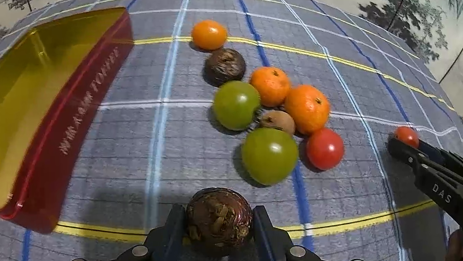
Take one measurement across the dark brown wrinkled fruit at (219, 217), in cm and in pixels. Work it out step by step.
Actual size ≈ 3.9 cm
Endpoints: (219, 187), (219, 257)
Size in pixels = 257 - 187 = 70 px
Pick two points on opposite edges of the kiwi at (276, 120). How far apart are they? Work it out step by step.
Actual size ≈ 2.6 cm
Endpoints: (261, 115), (295, 127)
Size in pixels = √((295 - 261)² + (127 - 115)²) = 36 px
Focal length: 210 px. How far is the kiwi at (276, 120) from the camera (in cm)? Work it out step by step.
Distance from the camera = focal length · actual size / size in pixels = 210 · 2.6 / 36 = 15.2 cm
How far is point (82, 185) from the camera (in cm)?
13.1
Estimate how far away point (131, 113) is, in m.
0.166
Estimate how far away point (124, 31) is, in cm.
17.9
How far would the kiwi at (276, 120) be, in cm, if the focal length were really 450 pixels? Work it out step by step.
Distance from the camera = focal length · actual size / size in pixels = 450 · 2.6 / 36 = 32.5 cm
